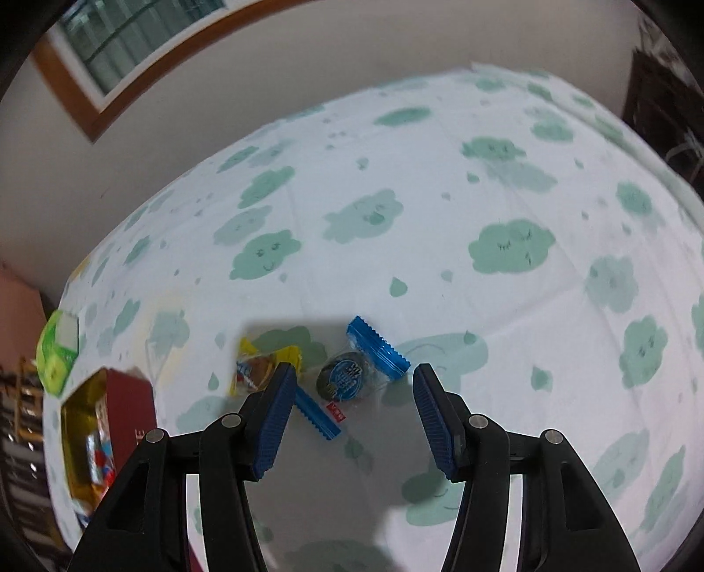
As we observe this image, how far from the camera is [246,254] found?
22.1 cm

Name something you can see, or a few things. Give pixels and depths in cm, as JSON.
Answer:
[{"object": "blue-wrapped snack", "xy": [352, 374], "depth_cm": 13.3}, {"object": "yellow-wrapped snack", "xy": [260, 367], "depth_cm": 14.5}]

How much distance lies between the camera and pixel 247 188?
271mm

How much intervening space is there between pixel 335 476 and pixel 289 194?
0.236 m

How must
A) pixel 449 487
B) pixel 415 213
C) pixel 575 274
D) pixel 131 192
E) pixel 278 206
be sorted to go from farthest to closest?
pixel 131 192 → pixel 278 206 → pixel 415 213 → pixel 575 274 → pixel 449 487

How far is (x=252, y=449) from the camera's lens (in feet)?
0.216

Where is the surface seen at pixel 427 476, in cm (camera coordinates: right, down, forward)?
(3.9, 9.4, 11.7)

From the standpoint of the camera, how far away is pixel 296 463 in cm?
13.7

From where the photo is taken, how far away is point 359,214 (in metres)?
0.207

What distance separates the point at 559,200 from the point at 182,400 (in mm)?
349

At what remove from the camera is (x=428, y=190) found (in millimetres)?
201

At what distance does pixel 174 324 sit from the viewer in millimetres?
212

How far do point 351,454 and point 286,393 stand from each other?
0.064m

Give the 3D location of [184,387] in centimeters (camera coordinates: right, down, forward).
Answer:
(-13.5, 7.2, 17.9)

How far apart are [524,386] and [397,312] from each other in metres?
0.089

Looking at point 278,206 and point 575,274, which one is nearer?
point 575,274

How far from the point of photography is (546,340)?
0.426ft

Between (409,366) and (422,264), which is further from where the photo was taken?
(422,264)
